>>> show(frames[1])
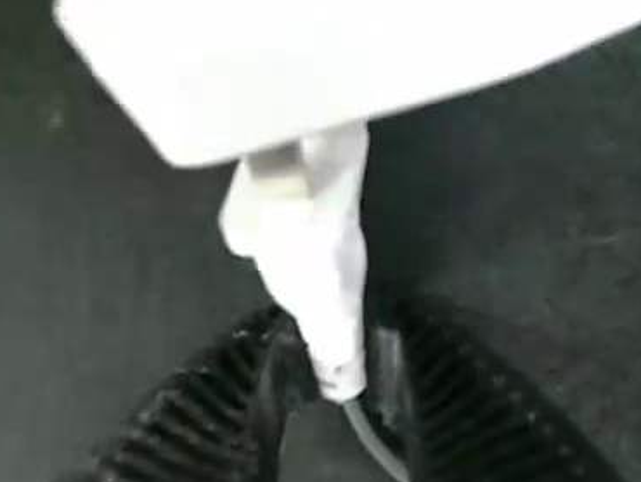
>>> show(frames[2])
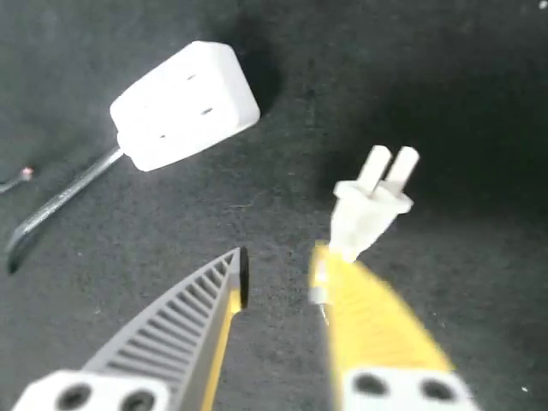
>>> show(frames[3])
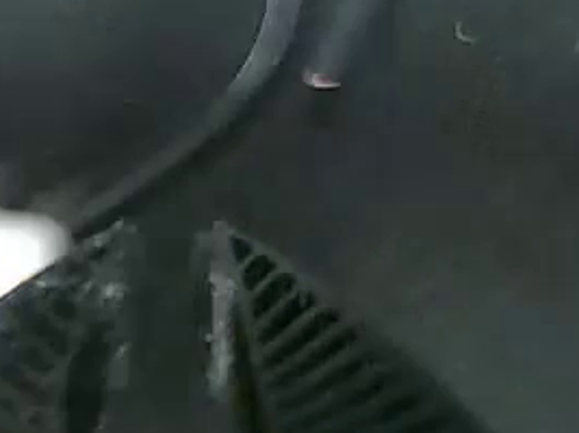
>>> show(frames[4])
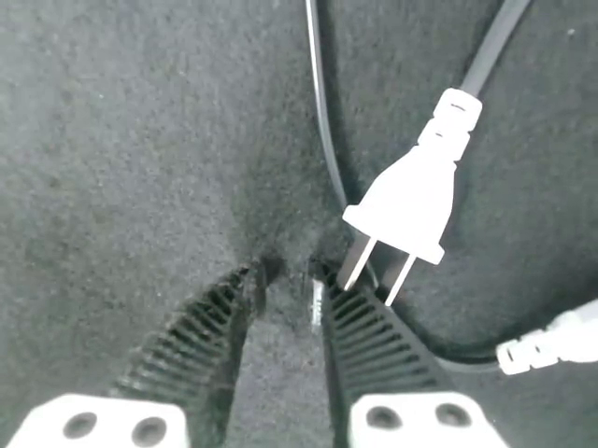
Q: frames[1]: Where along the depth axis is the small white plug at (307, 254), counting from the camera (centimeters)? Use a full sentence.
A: The small white plug at (307, 254) lies at roughly 10.2 centimetres from the camera.
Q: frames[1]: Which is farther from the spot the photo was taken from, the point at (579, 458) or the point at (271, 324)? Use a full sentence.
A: Given the point at (579, 458) and the point at (271, 324), the farther one from the lens is the point at (271, 324).
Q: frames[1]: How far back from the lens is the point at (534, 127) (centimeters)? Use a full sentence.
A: The camera is separated from the point at (534, 127) by 10.6 centimetres.
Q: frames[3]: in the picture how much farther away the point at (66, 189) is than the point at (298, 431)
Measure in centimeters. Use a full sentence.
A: Seen from the camera, the point at (66, 189) lies further off than the point at (298, 431) by about 11.4 centimetres.
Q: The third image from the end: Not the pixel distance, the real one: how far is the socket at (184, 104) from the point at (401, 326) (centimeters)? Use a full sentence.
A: The actual distance between the socket at (184, 104) and the point at (401, 326) is close to 10.0 centimetres.
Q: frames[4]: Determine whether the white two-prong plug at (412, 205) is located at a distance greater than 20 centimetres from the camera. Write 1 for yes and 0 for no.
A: 0
